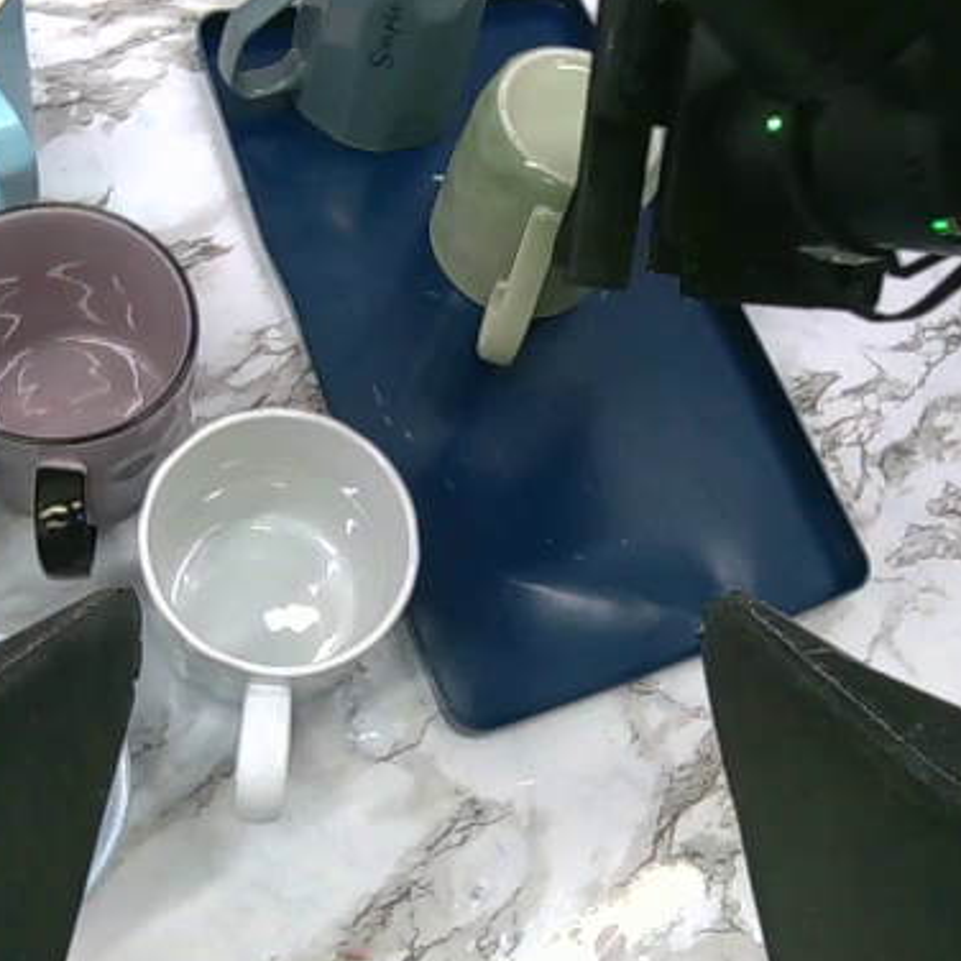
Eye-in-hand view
Query: Which way should the dark blue rectangular tray at column 627, row 476 slide to reach the nearer side edge of the photo, left or right?
Result: Right
Query: Which way must the camera pan, left or right, for the white mug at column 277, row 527 to leave the frame without ever passing the middle?
Result: Right
Query: Suppose a hand presses on the camera-view left side of the white mug and shoves it sideways; will the white mug go toward the gripper or away from the gripper?
Result: Toward the gripper
